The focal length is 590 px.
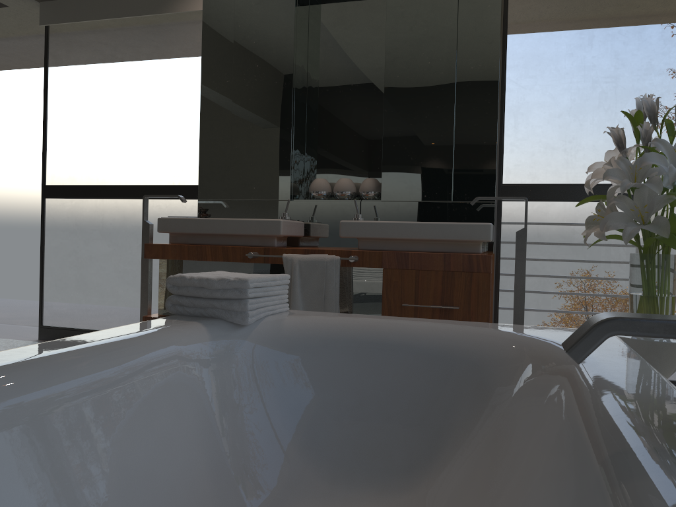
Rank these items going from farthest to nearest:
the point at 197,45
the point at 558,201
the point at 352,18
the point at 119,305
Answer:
the point at 197,45 → the point at 119,305 → the point at 352,18 → the point at 558,201

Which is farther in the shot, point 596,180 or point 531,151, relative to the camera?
point 531,151

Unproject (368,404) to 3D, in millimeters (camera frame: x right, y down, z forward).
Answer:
(92, 471, 1760)

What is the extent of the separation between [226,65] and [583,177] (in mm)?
3436

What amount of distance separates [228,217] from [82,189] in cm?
116

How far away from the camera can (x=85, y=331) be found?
398cm

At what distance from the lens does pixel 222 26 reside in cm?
359

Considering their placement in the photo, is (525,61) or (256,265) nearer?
(256,265)

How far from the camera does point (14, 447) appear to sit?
1.01 metres

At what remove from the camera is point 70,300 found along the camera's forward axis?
255 inches

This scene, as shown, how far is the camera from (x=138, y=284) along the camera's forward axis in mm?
6225

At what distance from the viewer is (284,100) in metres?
3.45

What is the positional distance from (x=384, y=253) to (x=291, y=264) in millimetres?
459

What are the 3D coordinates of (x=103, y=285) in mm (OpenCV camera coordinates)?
(-2532, 410, 6332)

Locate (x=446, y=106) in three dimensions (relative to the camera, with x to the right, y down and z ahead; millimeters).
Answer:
(591, -768, 3186)

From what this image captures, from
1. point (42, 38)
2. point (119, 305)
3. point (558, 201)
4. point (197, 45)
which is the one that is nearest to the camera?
point (558, 201)

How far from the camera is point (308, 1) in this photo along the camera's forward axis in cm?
365

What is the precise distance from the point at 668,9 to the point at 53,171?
8.30m

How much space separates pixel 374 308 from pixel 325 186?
90 centimetres

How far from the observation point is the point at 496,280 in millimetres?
3150

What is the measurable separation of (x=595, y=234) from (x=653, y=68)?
4287 millimetres

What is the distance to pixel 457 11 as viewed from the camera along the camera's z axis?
3167 millimetres

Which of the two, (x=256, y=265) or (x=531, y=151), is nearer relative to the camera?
(x=256, y=265)
